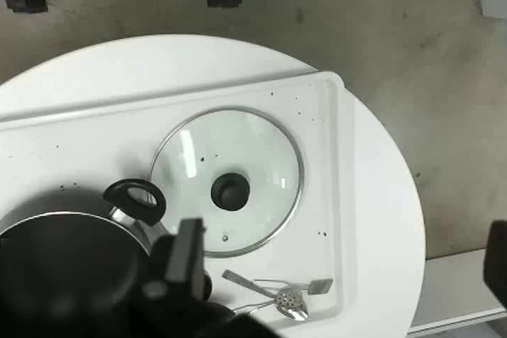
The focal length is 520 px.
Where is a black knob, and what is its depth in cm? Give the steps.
Location: (230, 190)
Endpoints: (211, 191), (249, 191)
Size in pixels = 249 - 211 = 38 px
Actual size ≈ 5.9 cm
Depth = focal length * actual size / size in pixels = 520 * 5.9 / 38 = 80.7 cm
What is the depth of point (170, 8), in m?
1.42
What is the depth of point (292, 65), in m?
0.77
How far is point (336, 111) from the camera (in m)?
0.79
